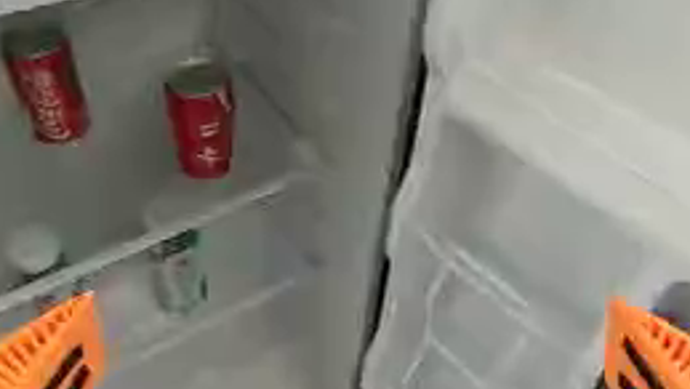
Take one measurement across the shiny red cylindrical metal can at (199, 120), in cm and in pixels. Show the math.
Actual size ≈ 10.5 cm
Opposite edges: (199, 62), (199, 177)
Size in pixels = 177 - 62 = 115 px
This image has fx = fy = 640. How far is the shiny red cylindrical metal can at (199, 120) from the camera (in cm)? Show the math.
Distance from the camera = focal length × actual size / size in pixels = 640 × 10.5 / 115 = 58.4 cm
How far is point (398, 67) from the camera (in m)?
0.468
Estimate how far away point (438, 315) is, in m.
0.486
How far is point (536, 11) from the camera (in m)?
0.351
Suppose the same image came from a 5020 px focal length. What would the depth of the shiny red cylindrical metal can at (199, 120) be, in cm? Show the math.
Distance from the camera = focal length × actual size / size in pixels = 5020 × 10.5 / 115 = 458.3 cm
